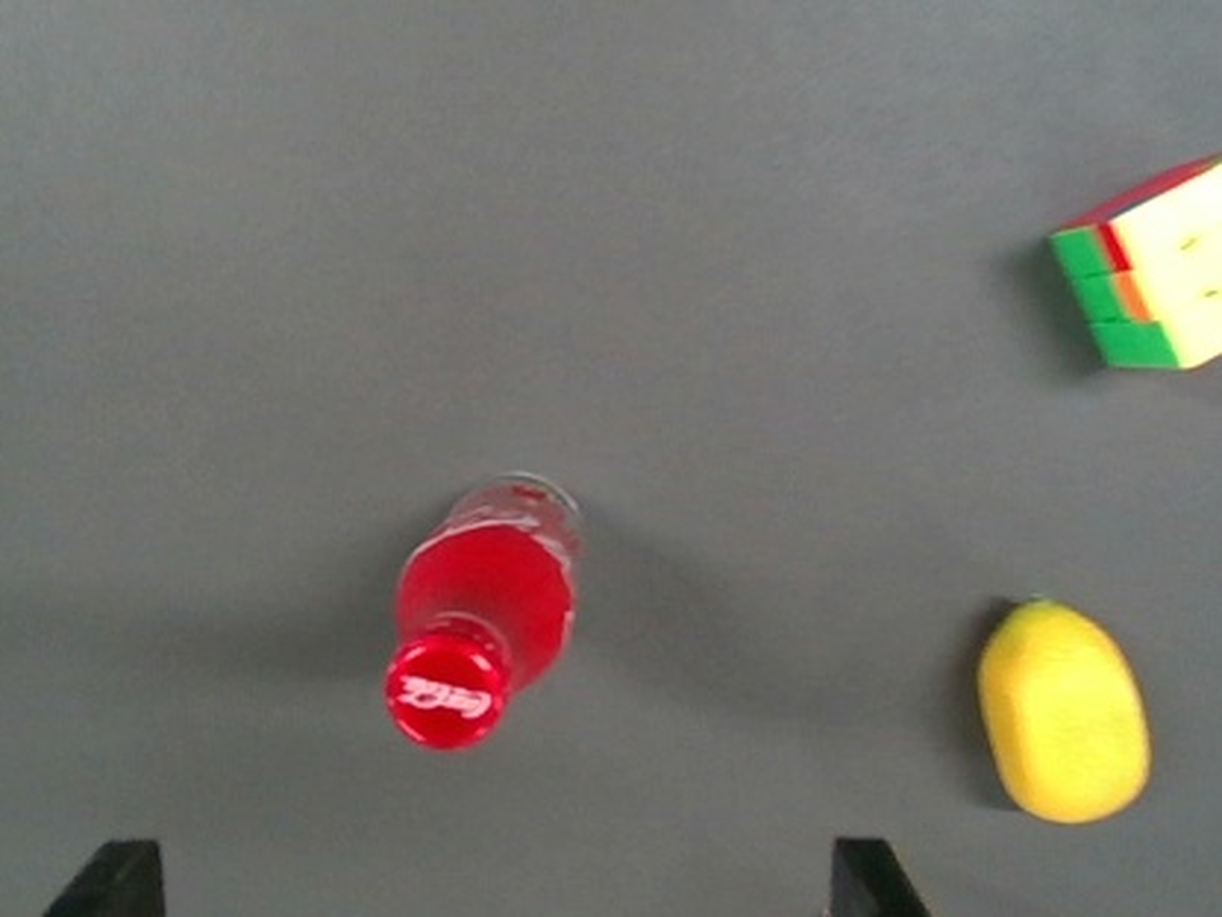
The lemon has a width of 5.3cm.
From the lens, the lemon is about 40.1cm away.
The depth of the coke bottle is 31.2cm.
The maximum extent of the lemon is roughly 8.0cm.
